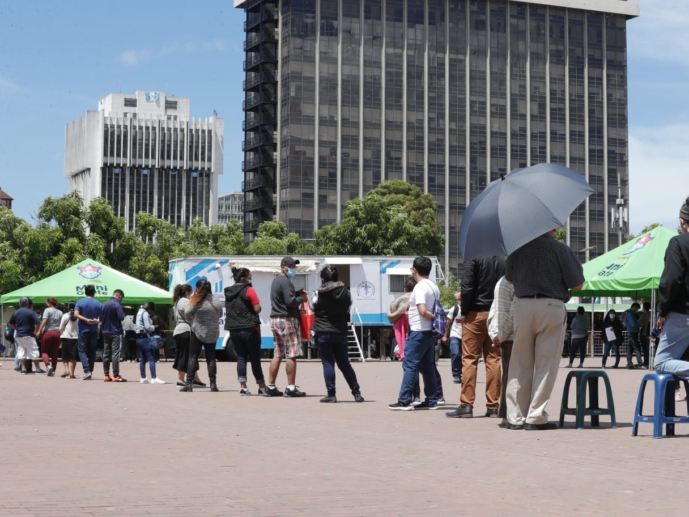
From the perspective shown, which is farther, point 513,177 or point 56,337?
point 56,337

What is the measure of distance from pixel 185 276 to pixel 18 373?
8.16 meters

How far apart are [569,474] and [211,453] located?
285 cm

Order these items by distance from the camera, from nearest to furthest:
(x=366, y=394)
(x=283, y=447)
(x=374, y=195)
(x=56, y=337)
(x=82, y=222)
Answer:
(x=283, y=447) < (x=366, y=394) < (x=56, y=337) < (x=82, y=222) < (x=374, y=195)

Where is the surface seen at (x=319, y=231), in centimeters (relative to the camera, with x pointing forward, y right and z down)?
(6957, -163, -182)

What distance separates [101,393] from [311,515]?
445 inches

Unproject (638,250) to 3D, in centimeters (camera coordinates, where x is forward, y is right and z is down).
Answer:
(2613, 732, -20)

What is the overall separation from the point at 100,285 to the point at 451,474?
25.2 metres

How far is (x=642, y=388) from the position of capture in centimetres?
930

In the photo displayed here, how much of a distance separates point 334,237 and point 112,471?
58138 mm

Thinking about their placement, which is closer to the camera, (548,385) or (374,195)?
(548,385)

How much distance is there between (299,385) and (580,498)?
1275cm

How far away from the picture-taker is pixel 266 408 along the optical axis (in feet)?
42.6

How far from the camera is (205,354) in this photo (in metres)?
16.9

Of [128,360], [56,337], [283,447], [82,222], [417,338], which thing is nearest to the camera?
[283,447]

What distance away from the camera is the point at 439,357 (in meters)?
39.6

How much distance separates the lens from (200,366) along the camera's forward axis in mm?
29732

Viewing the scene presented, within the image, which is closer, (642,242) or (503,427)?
(503,427)

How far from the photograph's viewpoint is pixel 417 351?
482 inches

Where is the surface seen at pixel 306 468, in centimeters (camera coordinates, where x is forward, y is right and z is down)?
(746, -27, 149)

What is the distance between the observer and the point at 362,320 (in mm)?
33967

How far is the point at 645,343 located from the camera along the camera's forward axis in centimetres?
2799

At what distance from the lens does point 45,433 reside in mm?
9970
